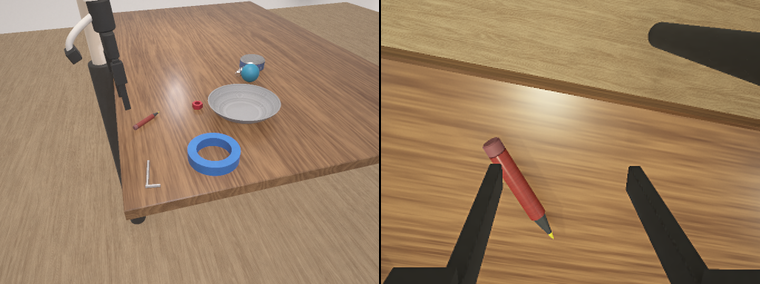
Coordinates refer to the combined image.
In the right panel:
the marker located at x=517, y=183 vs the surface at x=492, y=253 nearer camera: The marker located at x=517, y=183.
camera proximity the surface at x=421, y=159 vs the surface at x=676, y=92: The surface at x=421, y=159.
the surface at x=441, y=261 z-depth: 242 millimeters.
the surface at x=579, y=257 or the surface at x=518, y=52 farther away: The surface at x=518, y=52.
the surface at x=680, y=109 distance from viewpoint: 207 millimeters.
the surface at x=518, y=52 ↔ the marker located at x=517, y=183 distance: 947 millimeters.
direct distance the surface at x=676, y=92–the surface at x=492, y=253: 1077 millimeters.
